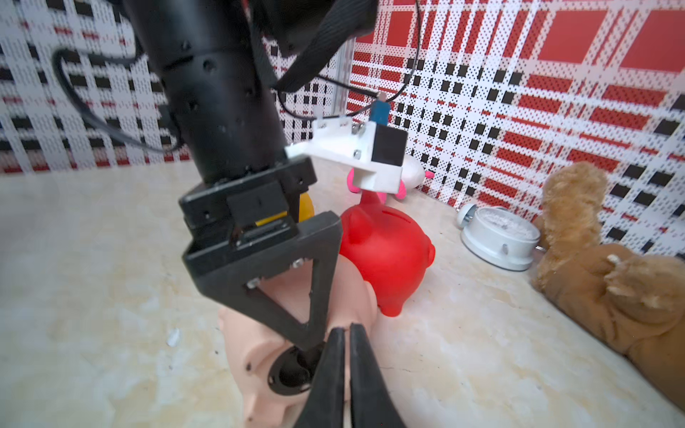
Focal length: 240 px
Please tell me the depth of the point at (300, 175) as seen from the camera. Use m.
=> 0.124
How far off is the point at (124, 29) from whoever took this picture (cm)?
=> 43.3
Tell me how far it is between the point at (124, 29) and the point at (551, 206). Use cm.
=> 76.2
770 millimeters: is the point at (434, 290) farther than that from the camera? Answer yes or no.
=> No.
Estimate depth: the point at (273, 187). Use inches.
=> 4.6
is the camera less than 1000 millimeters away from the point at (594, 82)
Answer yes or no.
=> Yes.
